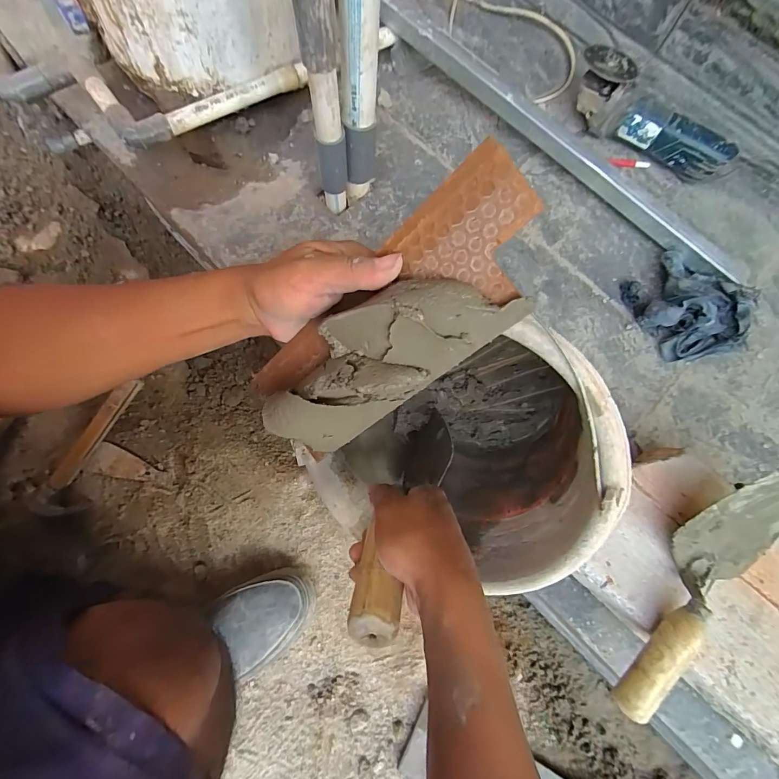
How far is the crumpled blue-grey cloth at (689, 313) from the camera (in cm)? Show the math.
Opposite edges: (663, 252), (732, 350)
Physical span ≈ 17.5 cm
Apparent span = √((732 - 663)² + (350 - 252)²) = 120 px
Focal length ≈ 390 px
Distance = focal length · physical span / apparent span = 390 · 17.5 / 120 = 56.9 cm
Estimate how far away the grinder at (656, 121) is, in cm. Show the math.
Opposite edges: (583, 51), (728, 172)
Physical span ≈ 30.6 cm
Apparent span = √((728 - 583)² + (172 - 51)²) = 189 px
Distance = focal length · physical span / apparent span = 390 · 30.6 / 189 = 63.1 cm
